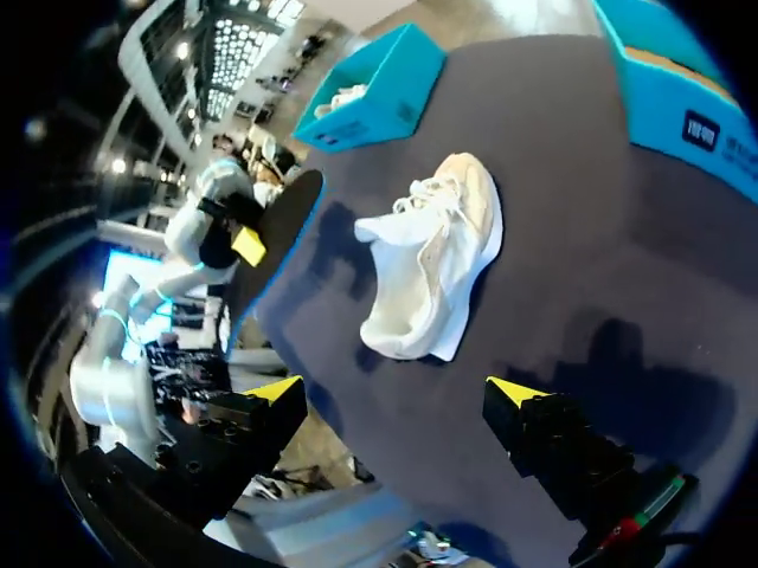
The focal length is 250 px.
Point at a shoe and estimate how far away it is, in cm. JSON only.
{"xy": [431, 266], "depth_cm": 24.3}
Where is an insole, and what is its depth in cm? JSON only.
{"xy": [278, 232], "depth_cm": 21.7}
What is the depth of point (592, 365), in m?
0.201
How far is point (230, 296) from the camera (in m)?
0.242
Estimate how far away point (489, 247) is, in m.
0.290
